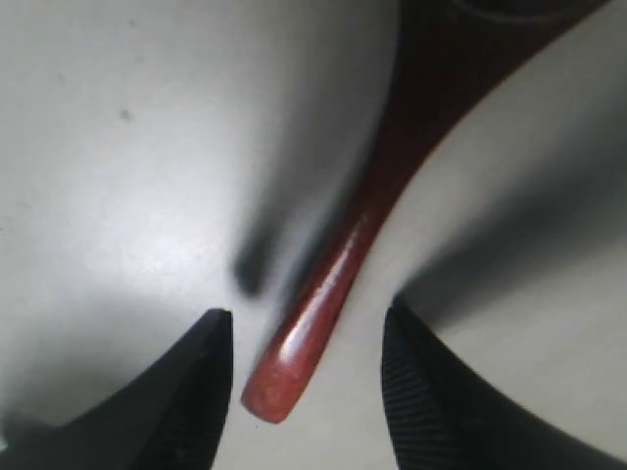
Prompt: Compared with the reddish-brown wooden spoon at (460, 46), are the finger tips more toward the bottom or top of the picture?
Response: bottom

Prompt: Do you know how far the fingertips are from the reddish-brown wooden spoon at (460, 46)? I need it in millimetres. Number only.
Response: 76

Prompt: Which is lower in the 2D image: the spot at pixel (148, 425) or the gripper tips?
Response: the spot at pixel (148, 425)

